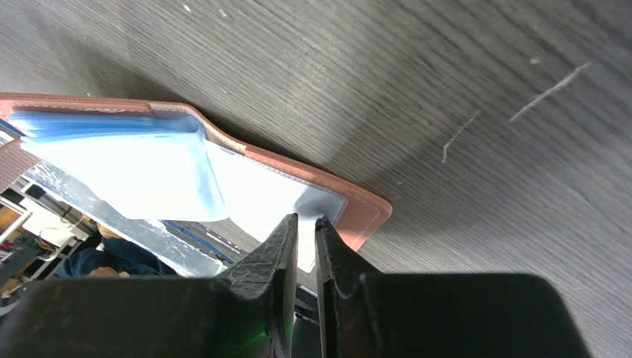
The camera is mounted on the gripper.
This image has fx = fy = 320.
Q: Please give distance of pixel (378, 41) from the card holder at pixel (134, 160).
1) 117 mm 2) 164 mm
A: 1)
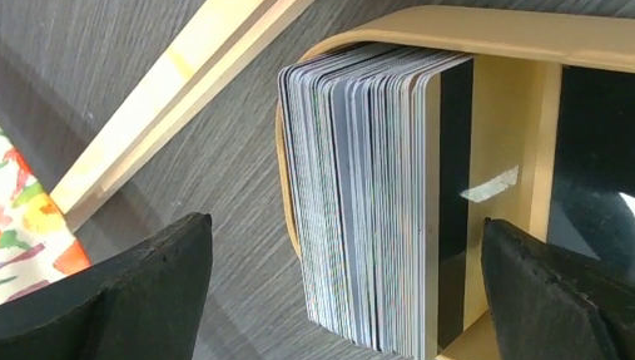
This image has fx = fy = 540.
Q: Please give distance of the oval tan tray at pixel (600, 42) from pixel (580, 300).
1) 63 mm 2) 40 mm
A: 1)
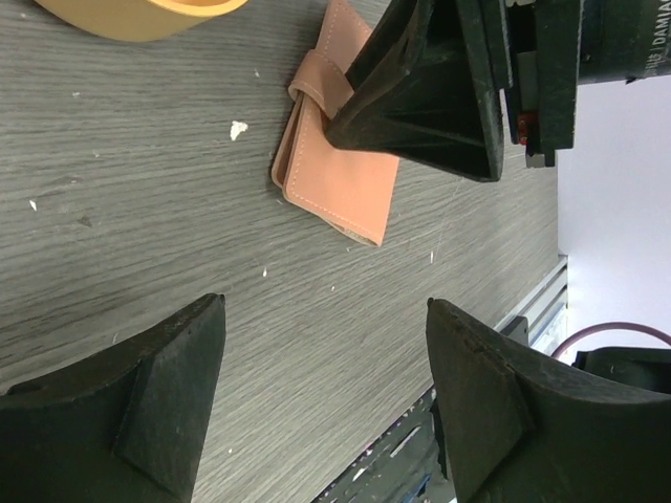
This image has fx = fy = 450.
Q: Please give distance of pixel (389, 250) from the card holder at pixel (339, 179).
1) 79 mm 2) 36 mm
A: 1)
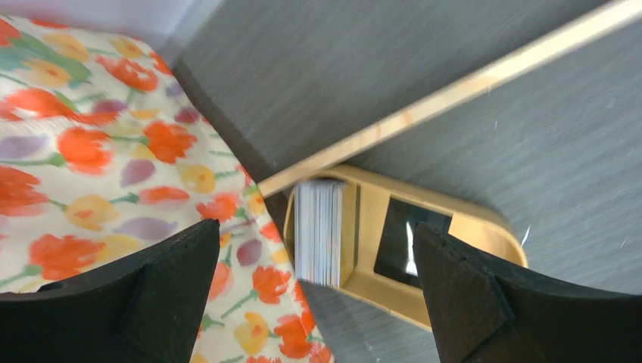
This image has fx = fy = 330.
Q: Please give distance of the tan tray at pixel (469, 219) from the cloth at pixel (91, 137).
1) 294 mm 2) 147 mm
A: 1)
